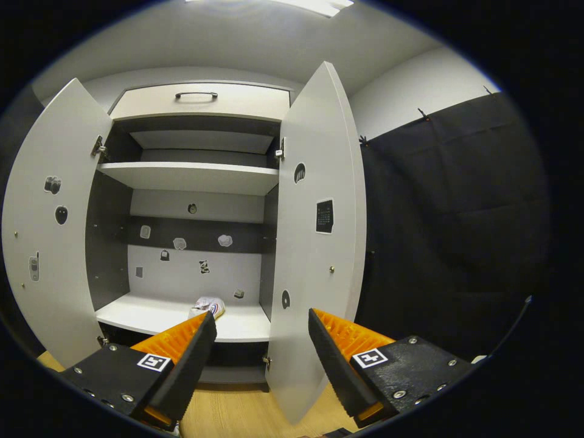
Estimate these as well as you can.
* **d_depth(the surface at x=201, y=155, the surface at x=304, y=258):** 0.343 m
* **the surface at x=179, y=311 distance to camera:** 0.482 m
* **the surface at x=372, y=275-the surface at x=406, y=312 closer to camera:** the surface at x=406, y=312
